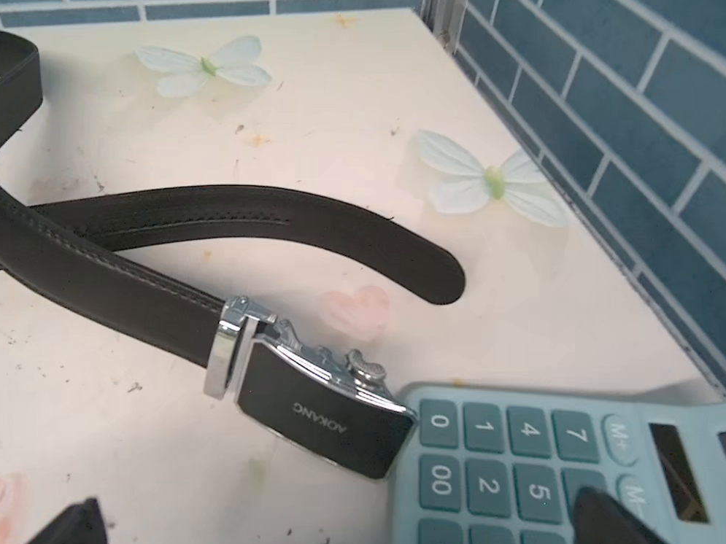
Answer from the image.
Query: Check whether the end effector's approach axis comes within 50 mm of the calculator at column 490, row 464. Write 1 for yes and 0 for no.
Result: 0
Query: The belt at column 147, row 219 — how far ahead of the fingertips along the approach axis? (in millimeters)
Result: 178 mm.
Query: Along the gripper's axis, how far is the calculator at column 490, row 464 ahead of the jaws? (in millimeters)
Result: 69 mm.
Query: Which way must you shift to be aligned with the belt at column 147, row 219: left or right?
Result: Left.
